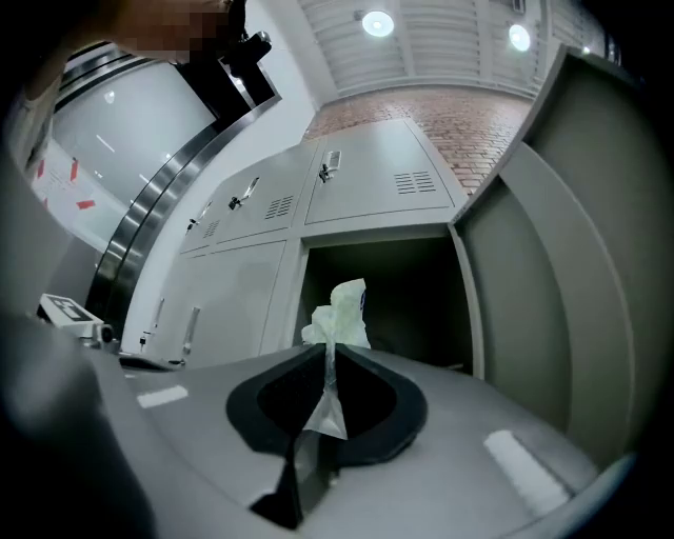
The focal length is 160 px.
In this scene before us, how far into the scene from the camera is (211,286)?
301 millimetres

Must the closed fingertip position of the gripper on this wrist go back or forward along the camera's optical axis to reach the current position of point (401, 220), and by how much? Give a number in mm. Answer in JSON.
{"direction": "forward", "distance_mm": 124}

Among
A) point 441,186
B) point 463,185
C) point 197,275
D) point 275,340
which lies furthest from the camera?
point 463,185

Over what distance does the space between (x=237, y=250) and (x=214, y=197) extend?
1.574 feet

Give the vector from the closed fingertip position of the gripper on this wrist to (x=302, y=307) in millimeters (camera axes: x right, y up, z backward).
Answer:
(-51, -17, -153)

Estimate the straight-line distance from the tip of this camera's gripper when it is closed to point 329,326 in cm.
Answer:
1.0

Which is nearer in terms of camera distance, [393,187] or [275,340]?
[275,340]

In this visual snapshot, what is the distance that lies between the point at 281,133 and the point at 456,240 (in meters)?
1.731

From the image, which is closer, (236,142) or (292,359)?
(292,359)

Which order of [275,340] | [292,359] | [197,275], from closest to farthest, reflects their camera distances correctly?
[292,359], [275,340], [197,275]

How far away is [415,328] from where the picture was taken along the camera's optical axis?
1.454 feet

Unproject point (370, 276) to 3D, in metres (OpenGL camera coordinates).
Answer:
(0.083, -0.024, -0.396)

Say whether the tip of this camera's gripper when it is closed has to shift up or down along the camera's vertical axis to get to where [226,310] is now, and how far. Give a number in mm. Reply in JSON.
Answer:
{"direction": "down", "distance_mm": 28}

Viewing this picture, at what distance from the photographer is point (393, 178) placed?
276 millimetres

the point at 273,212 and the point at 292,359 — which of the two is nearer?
the point at 292,359

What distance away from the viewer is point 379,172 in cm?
29.5

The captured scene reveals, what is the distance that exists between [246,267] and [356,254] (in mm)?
215

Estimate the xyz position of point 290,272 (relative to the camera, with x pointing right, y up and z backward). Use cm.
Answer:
(-7.6, -0.9, -25.1)

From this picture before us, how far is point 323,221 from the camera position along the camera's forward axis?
0.279 meters

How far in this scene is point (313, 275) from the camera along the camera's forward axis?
0.311 metres

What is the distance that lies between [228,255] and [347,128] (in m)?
0.555

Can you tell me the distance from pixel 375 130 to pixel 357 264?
429 millimetres

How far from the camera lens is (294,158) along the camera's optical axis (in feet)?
1.477

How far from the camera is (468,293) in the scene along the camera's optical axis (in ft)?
0.520

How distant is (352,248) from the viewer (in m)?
0.282

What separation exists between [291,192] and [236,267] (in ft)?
0.708

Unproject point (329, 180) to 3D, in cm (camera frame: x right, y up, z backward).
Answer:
(-1.9, 19.4, -33.2)
